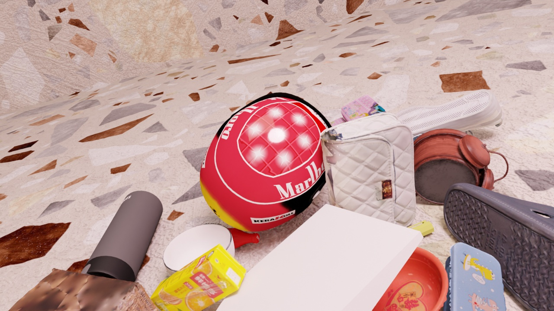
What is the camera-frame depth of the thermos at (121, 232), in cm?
71.8
